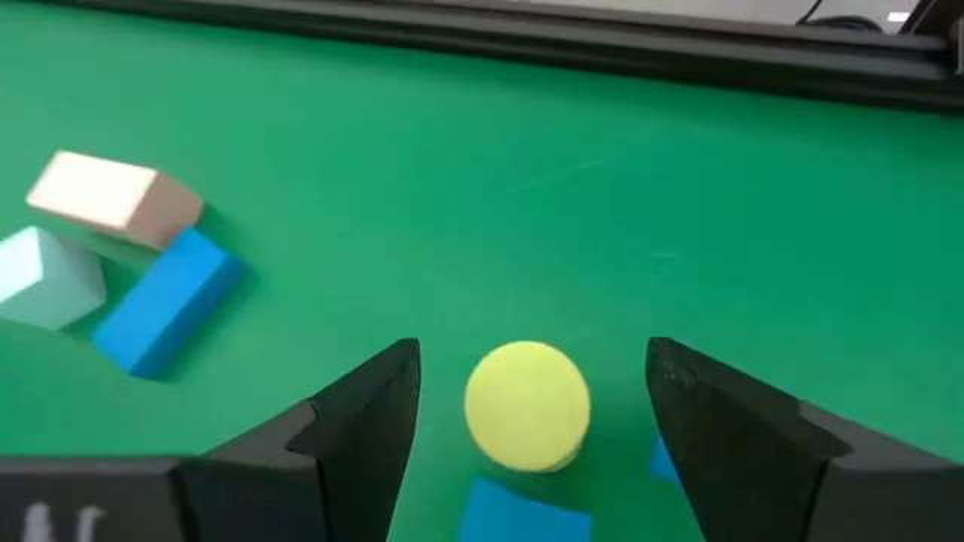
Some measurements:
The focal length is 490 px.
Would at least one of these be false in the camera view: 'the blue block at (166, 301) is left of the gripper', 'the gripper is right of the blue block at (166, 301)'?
No.
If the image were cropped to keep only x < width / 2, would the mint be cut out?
No.
